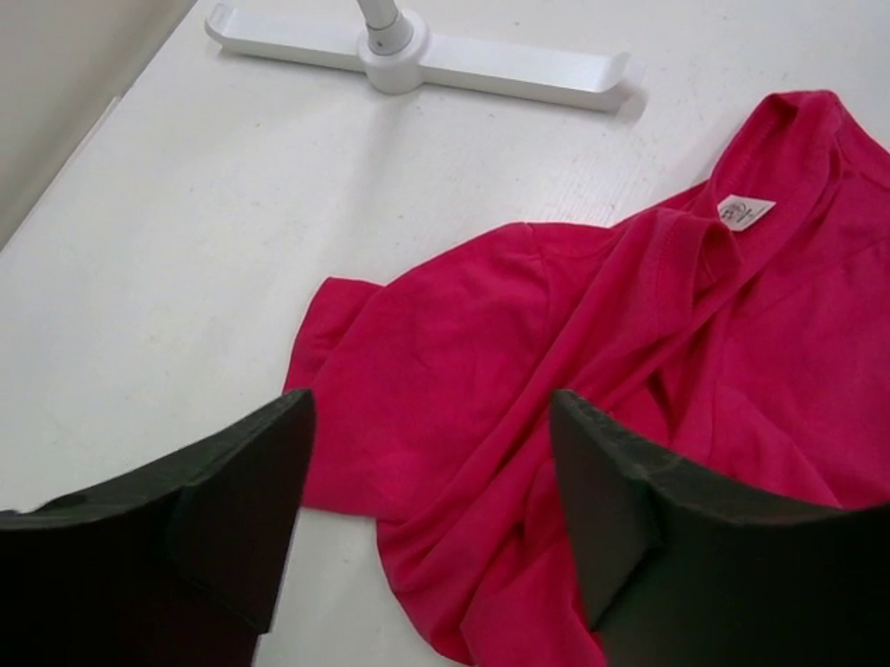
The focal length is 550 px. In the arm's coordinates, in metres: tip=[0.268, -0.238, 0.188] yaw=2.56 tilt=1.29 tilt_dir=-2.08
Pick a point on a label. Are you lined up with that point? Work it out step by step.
Label: pixel (740, 211)
Where the gripper would land, going straight down: (508, 474)
Gap right in the picture ≈ 0.138 m
Gap up in the picture ≈ 0.143 m
Picture right, in the arm's axes = (cos(yaw), sin(yaw)) = (cos(2.56), sin(2.56)) = (-0.836, 0.549)
Picture up, in the arm's axes = (-sin(yaw), cos(yaw)) = (-0.549, -0.836)
Move = gap right × picture right + gap up × picture up = 0.138 × (-0.836, 0.549) + 0.143 × (-0.549, -0.836) = (-0.194, -0.044) m
Goal = tip + move = (0.268, -0.238) + (-0.194, -0.044) = (0.074, -0.282) m
Distance to move = √((-0.194)² + (-0.044)²) = 0.199 m
Lined up (within 0.02 m)? 0.199 ≥ 0.02, so no
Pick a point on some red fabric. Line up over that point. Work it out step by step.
Red fabric: pixel (737, 348)
Where the gripper would land, going straight down: (508, 474)
Gap right in the picture ≈ 0.124 m
Gap up in the picture ≈ 0.064 m
Picture right, in the arm's axes = (cos(yaw), sin(yaw)) = (cos(2.56), sin(2.56)) = (-0.836, 0.549)
Picture up, in the arm's axes = (-sin(yaw), cos(yaw)) = (-0.549, -0.836)
Move = gap right × picture right + gap up × picture up = 0.124 × (-0.836, 0.549) + 0.064 × (-0.549, -0.836) = (-0.139, 0.015) m
Goal = tip + move = (0.268, -0.238) + (-0.139, 0.015) = (0.129, -0.223) m
Distance to move = √((-0.139)² + 0.015²) = 0.140 m
Already lined up (within 0.02 m)? 0.140 ≥ 0.02, so no
